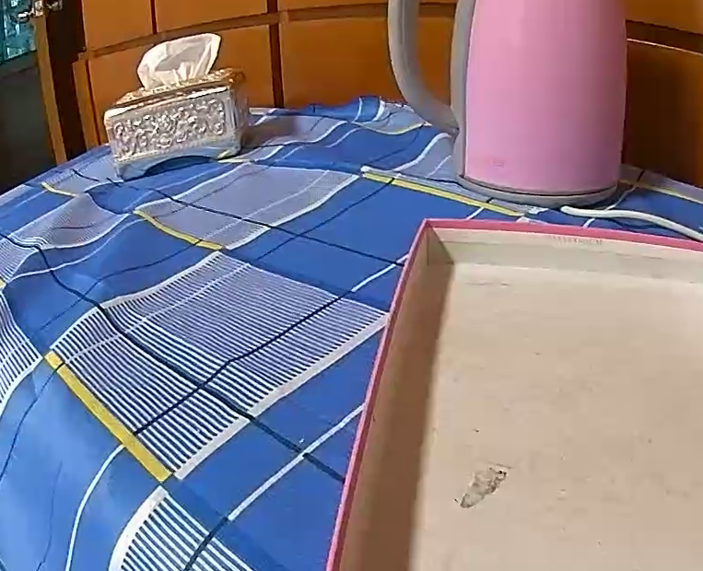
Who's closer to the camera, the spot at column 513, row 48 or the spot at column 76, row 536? the spot at column 76, row 536
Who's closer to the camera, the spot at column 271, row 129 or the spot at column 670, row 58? the spot at column 670, row 58
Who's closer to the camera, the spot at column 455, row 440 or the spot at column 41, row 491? the spot at column 455, row 440
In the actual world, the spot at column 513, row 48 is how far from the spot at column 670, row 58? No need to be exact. about 218 mm
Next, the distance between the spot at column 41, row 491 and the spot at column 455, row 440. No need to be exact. about 221 mm
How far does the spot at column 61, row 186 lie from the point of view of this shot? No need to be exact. about 720 mm
